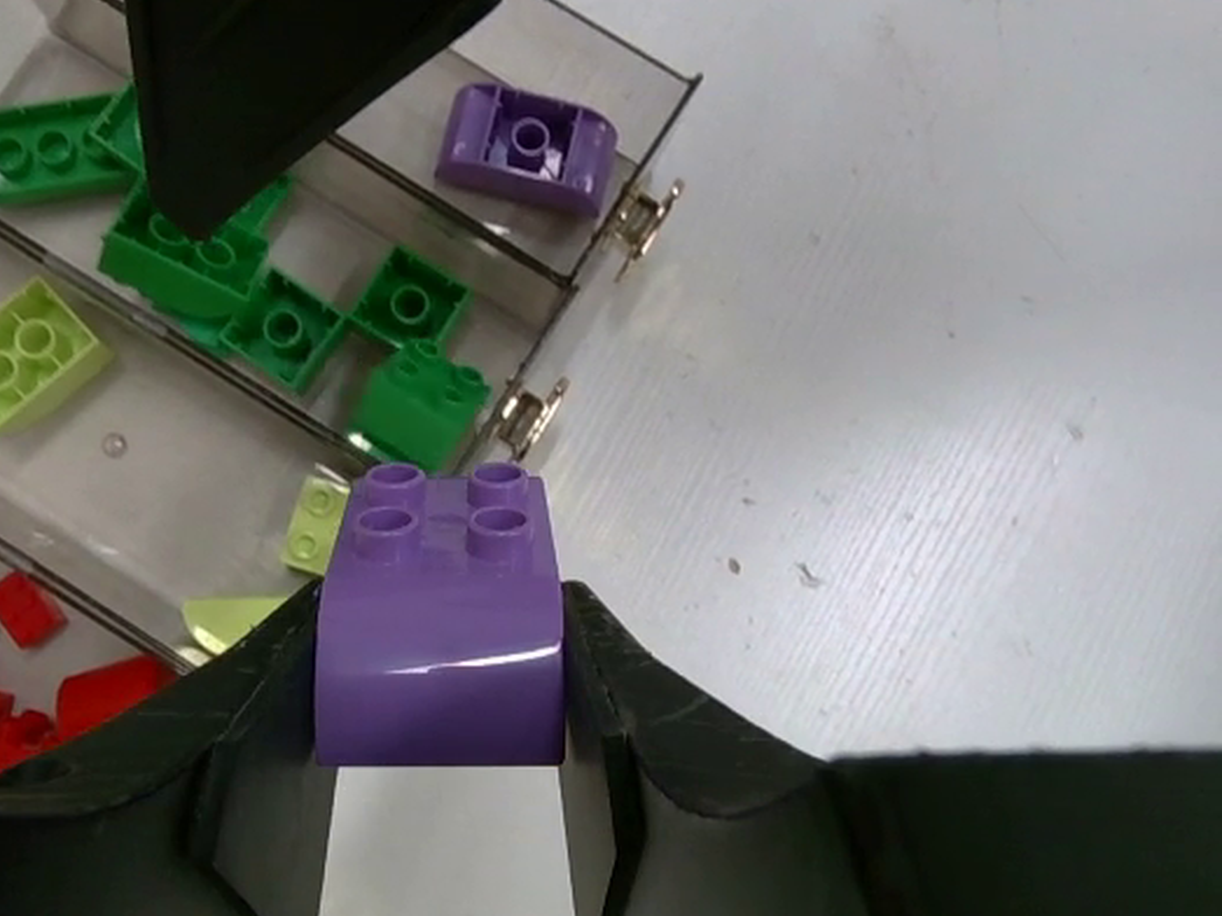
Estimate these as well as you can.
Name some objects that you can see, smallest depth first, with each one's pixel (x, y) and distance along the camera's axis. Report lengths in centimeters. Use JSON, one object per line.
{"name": "green toy block", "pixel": [417, 407], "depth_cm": 29.3}
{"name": "green toy block", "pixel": [316, 519], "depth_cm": 30.9}
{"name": "green toy block", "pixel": [283, 328], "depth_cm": 31.9}
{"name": "green toy block", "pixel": [407, 300], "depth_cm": 32.3}

